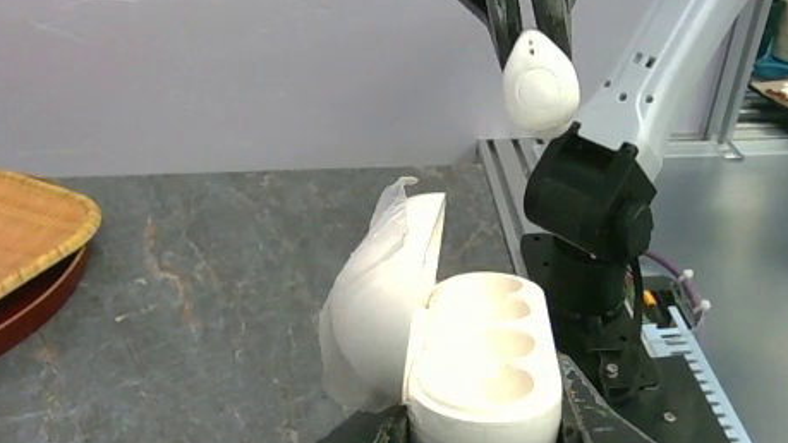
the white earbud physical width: 17 mm.
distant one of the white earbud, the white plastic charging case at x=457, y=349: The white earbud.
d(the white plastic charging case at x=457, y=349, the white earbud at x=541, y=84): 60 mm.
